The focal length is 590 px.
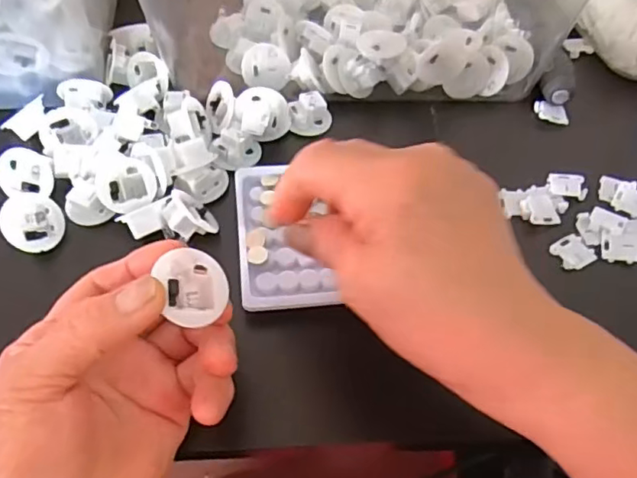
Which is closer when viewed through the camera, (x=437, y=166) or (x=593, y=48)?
(x=437, y=166)

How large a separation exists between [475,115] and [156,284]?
0.930 feet

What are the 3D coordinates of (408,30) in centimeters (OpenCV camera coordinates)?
(6.4, -14.9, 41.9)

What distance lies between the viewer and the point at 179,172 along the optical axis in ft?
1.14

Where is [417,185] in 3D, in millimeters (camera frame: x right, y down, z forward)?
(35, -19, 205)

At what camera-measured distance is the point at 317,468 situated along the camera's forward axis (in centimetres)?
95.2

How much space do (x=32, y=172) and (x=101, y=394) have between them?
16.3 cm

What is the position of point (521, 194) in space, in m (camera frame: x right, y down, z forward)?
(0.125, -0.028, 0.362)

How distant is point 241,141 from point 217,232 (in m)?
0.06

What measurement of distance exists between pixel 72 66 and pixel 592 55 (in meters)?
0.37

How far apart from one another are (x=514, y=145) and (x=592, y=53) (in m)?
0.10

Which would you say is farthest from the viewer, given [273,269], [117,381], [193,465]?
[193,465]

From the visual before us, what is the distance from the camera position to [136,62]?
1.302 ft

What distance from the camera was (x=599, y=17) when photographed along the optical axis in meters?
0.43

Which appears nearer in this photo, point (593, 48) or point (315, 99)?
point (315, 99)

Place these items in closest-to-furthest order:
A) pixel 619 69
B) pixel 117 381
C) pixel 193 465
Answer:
pixel 117 381, pixel 619 69, pixel 193 465

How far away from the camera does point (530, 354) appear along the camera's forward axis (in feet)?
0.66

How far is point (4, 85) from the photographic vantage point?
1.264ft

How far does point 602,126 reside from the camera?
46.1 cm

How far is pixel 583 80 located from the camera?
45.5 cm

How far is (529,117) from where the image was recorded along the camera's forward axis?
0.41 meters

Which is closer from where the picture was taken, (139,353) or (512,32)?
(139,353)

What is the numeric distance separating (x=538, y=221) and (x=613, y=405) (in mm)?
171
